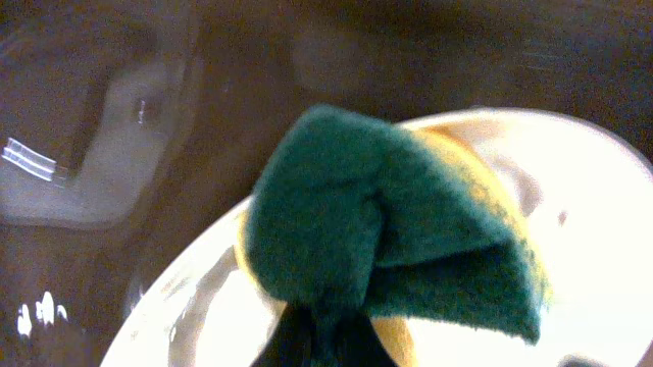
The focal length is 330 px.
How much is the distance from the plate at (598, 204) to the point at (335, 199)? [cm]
10cm

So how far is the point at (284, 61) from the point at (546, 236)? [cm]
11cm

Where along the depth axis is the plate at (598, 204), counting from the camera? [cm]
12cm

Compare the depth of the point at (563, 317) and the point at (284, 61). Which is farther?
The point at (563, 317)

